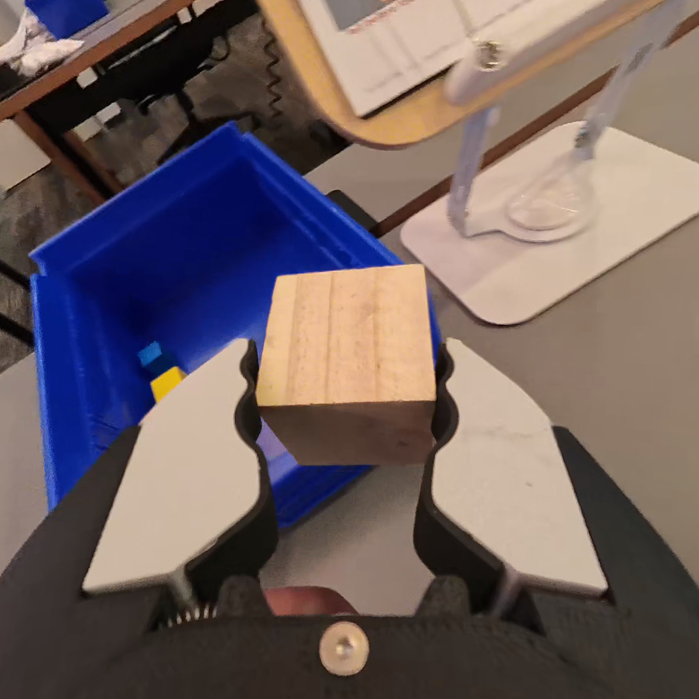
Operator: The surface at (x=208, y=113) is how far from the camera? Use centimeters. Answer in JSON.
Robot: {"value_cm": 280.9}
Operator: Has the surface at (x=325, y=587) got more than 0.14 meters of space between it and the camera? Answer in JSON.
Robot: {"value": true}
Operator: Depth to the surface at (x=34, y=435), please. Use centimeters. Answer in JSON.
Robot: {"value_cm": 41.2}
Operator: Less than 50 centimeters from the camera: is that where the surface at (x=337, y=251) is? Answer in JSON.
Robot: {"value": true}
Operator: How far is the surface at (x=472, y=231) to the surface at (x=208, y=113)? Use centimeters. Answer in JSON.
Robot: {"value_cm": 305.2}
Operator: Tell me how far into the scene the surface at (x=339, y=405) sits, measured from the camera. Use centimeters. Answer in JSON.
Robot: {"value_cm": 10.6}
